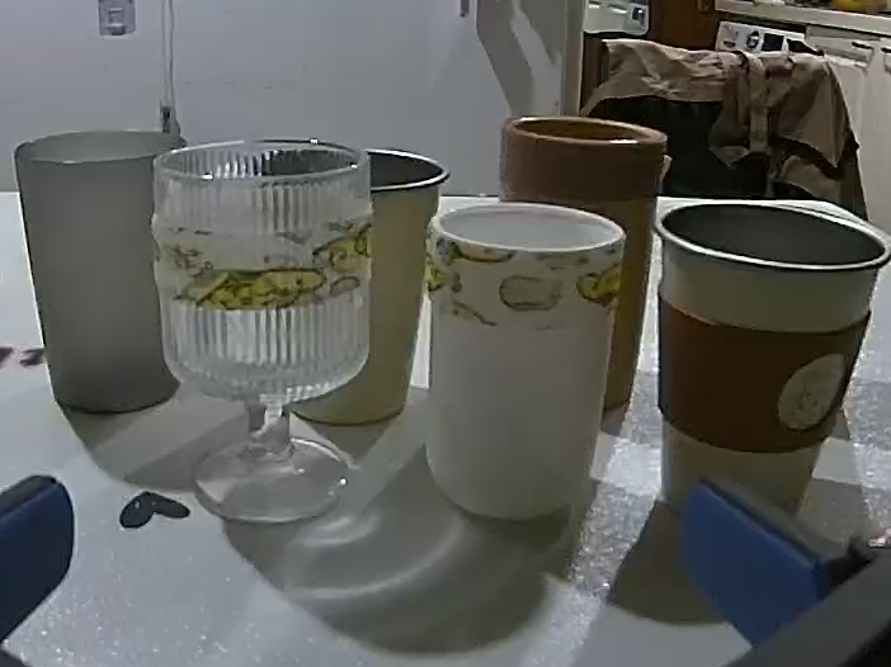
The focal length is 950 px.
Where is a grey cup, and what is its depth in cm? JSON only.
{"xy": [86, 185], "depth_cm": 36.5}
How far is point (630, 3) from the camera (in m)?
3.472
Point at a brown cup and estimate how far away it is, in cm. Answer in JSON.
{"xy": [602, 168], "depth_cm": 38.2}
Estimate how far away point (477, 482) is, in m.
0.322
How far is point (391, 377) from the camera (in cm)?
40.1
